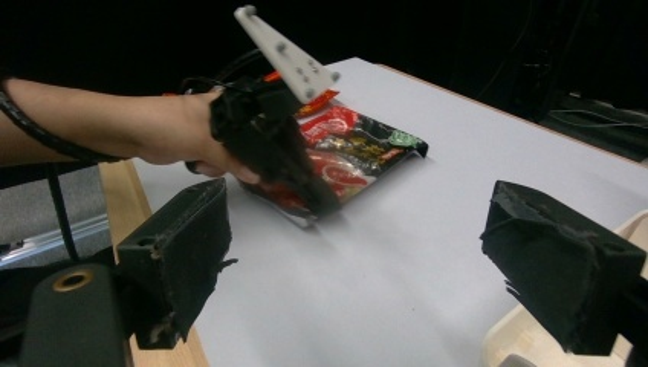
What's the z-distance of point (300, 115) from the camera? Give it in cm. 51.6
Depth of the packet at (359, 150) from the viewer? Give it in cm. 40.7
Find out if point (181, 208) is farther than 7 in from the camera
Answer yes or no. no
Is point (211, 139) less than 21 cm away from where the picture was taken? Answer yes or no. no
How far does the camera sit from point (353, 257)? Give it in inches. 11.9
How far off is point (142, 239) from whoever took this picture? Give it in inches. 2.5
